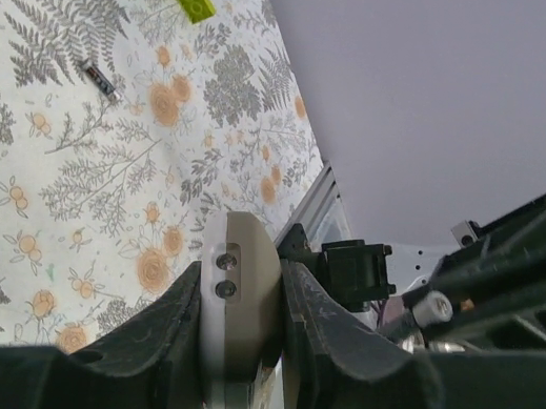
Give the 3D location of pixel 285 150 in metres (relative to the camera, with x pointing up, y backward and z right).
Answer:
(0.084, -0.715, 0.019)

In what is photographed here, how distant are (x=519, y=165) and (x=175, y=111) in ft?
1.913

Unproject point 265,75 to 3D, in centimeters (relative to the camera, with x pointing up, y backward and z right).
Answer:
(19.7, -69.3, -1.2)

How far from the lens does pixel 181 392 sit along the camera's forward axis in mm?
77

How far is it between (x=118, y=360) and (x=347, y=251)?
490 millimetres

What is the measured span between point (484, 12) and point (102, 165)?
59.5 cm

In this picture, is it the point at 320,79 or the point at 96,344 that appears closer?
the point at 96,344

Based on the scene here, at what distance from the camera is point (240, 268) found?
0.116m

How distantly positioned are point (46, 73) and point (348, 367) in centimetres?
36.3

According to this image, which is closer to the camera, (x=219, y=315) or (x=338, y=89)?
(x=219, y=315)

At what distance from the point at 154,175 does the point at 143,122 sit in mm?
52

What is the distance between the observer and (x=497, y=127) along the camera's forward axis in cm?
74.5

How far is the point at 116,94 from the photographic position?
1.337ft

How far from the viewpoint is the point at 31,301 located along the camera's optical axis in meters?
0.308

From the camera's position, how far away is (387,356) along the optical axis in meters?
0.074

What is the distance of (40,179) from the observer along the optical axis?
329mm

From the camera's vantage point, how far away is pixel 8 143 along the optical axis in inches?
12.25

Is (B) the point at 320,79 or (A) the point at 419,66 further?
(B) the point at 320,79

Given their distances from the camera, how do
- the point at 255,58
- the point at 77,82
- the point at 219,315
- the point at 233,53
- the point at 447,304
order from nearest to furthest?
the point at 219,315, the point at 447,304, the point at 77,82, the point at 233,53, the point at 255,58

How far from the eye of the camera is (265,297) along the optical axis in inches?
4.52

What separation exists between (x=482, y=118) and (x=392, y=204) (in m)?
0.220

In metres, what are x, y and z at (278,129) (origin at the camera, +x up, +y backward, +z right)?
(0.115, -0.706, 0.007)

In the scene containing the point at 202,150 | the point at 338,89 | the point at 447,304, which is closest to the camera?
the point at 447,304
